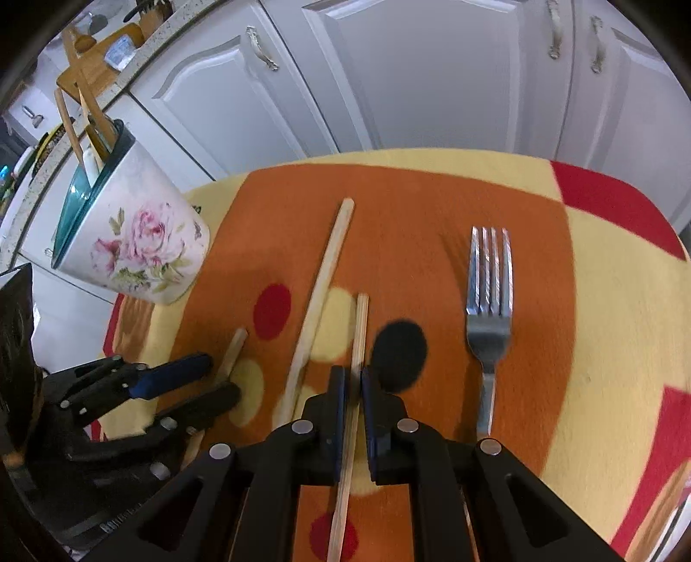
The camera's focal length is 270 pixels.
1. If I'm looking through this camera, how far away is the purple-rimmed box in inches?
No purple-rimmed box visible
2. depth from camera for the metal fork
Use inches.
4.6 in
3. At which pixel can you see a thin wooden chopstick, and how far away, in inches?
(x=359, y=329), 5.3 in
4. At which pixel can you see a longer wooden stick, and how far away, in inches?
(x=322, y=294), 5.8 in
